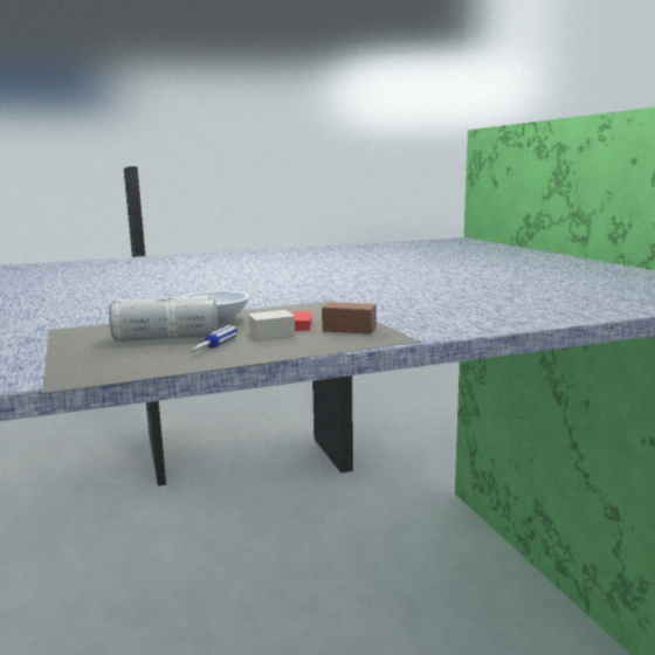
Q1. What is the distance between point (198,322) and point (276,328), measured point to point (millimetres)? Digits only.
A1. 101

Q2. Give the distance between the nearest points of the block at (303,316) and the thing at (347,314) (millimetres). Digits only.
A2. 17

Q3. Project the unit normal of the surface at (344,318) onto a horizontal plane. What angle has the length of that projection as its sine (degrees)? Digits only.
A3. 90

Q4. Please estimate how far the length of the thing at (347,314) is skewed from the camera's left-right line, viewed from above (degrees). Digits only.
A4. 16

